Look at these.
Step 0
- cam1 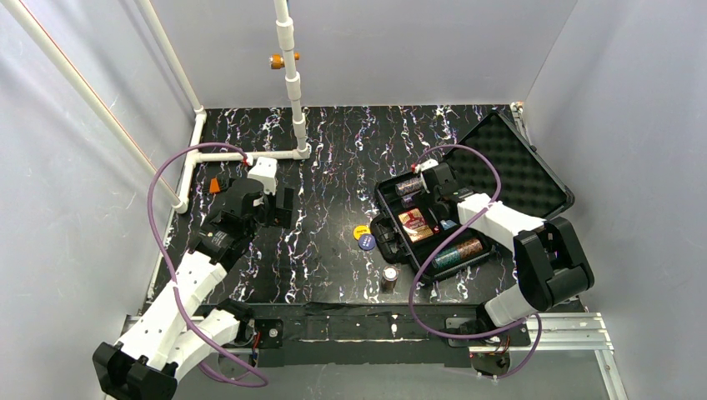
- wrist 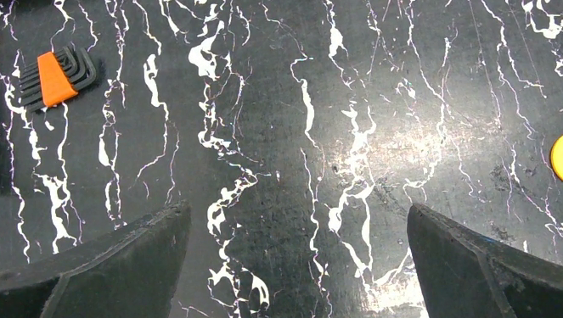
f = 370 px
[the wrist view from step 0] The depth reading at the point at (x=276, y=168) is thirty-three centimetres.
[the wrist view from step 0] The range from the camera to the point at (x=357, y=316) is thirty centimetres.
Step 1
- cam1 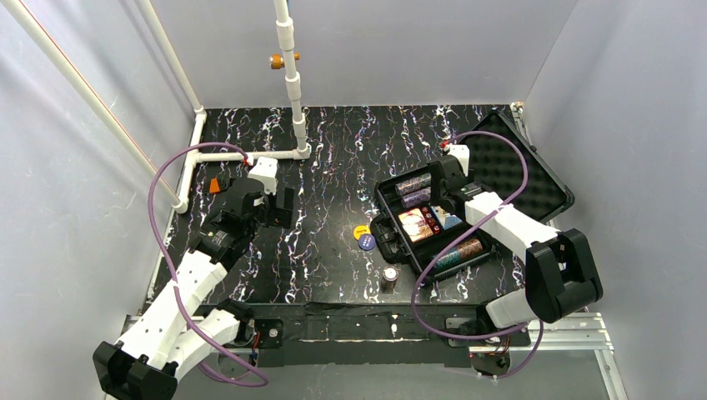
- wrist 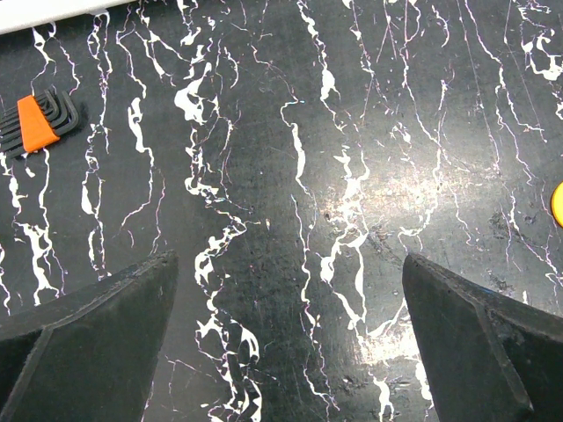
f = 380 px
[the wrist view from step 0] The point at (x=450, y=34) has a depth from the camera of thirty-two centimetres.
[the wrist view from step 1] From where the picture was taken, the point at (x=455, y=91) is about thirty-two centimetres away.
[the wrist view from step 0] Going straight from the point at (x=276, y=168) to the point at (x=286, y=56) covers ten centimetres.
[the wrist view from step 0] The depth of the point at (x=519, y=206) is twenty-nine centimetres.
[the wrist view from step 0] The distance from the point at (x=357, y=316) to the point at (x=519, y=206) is sixteen centimetres.
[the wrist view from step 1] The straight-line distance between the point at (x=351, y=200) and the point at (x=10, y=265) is thirty-one centimetres.
